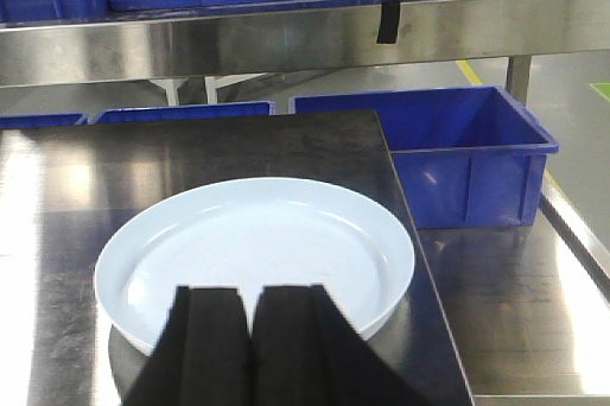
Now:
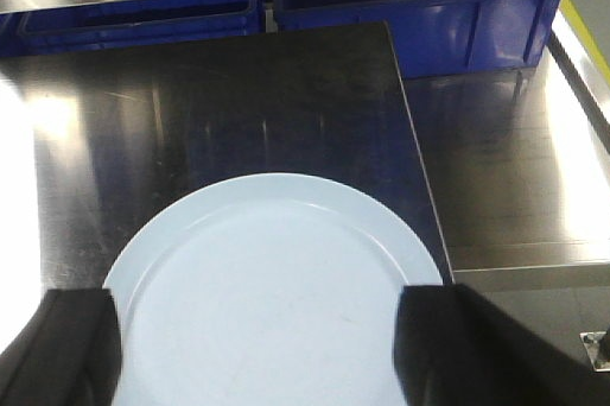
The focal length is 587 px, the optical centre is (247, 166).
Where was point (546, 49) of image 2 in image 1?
[539, 210]
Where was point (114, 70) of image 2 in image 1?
[141, 133]
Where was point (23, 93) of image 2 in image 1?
[60, 144]
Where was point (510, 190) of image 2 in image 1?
[514, 328]
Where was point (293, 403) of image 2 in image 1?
hidden
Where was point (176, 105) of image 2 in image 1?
[190, 152]
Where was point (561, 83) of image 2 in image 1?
[559, 239]
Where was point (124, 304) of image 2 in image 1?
[125, 261]
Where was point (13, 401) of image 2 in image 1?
on the gripper
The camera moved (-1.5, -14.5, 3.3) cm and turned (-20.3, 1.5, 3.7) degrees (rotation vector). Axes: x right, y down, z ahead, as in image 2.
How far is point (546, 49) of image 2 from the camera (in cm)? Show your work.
In image 1: (539, 210)
Lens distortion: small
Without the rotation = (539, 210) rotated by (20.3, -1.5, -3.7) degrees = (527, -21)
Disparity in y = -21 - 49 = -70 px
Pixels from centre = -21 - 166 = -187 px
Depth = (focal length * move down - pixels from centre * move ahead) / disparity = (587 * (-14.5) - (-187) * 3.3) / (-70) = (-8511.5 - (-617.1)) / (-70) = -7894.4 / (-70) = 112.8 cm
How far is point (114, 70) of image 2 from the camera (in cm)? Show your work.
In image 1: (141, 133)
Lens distortion: small
Without the rotation = (141, 133) rotated by (20.3, -1.5, -3.7) degrees = (106, -82)
Disparity in y = -82 - 70 = -152 px
Pixels from centre = -82 - 166 = -248 px
Depth = (focal length * move down - pixels from centre * move ahead) / disparity = (587 * (-14.5) - (-248) * 3.3) / (-152) = (-8511.5 - (-818.4)) / (-152) = -7693.1 / (-152) = 50.6 cm
